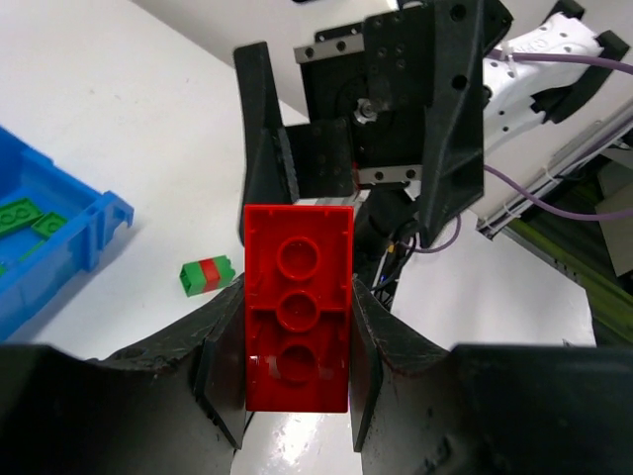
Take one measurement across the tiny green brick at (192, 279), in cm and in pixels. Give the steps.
Actual span ≈ 4.1 cm
Edges: (186, 263), (199, 293)
Span in the image = √((199 − 186)² + (293 − 263)²) = 33 px
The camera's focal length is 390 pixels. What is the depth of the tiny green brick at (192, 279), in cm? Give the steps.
Depth = focal length × actual span / span in the image = 390 × 4.1 / 33 = 48.5 cm
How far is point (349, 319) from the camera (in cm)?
11.9
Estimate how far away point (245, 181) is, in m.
0.211
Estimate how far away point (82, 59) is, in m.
0.645
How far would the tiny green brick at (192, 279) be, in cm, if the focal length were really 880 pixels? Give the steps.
Depth = focal length × actual span / span in the image = 880 × 4.1 / 33 = 109.3 cm
